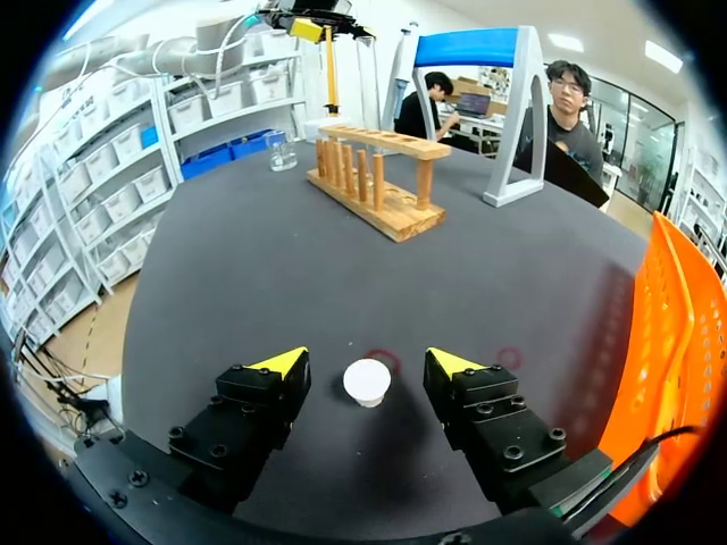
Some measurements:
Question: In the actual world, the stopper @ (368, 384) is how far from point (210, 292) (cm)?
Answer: 18cm

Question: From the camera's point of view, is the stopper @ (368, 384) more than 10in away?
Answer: no

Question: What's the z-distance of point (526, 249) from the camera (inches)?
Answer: 8in

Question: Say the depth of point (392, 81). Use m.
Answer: 0.38m

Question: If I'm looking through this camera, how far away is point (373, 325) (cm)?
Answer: 16cm

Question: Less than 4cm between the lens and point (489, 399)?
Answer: no

